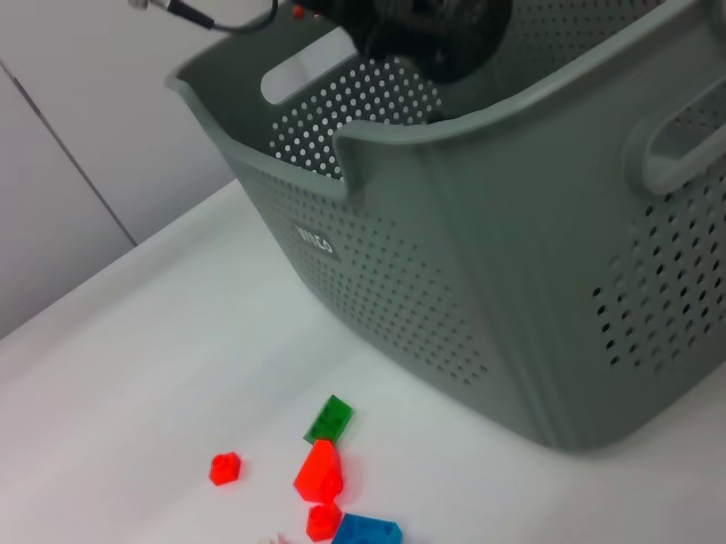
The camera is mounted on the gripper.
The distance separating the surface at (201,168) and the surface at (486,438) is roughly 623 millimeters.
The camera depth at the surface at (643,65) is 231 millimeters.
The surface at (129,24) and the surface at (599,343) are 692 millimeters apart.
The estimated distance from the surface at (511,349) to the surface at (431,305) is 46 millimeters.
In this image, the surface at (486,438) is behind the surface at (511,349) by roughly 78 millimeters.
Relative to the camera, the surface at (599,343) sits at a depth of 290 millimeters.
In camera coordinates, the surface at (201,168) has a depth of 882 millimeters.
The surface at (129,24) sits 785 millimeters from the camera.
